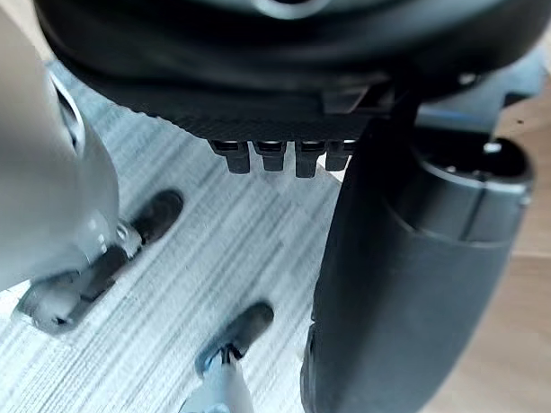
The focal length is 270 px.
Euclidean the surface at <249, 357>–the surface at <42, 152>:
566 mm
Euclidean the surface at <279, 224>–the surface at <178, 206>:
218 mm
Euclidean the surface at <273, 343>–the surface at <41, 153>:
572 mm
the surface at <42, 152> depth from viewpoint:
147 mm
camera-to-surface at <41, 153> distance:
147 mm
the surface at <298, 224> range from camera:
631 mm
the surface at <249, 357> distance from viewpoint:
580 mm
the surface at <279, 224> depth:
620 mm
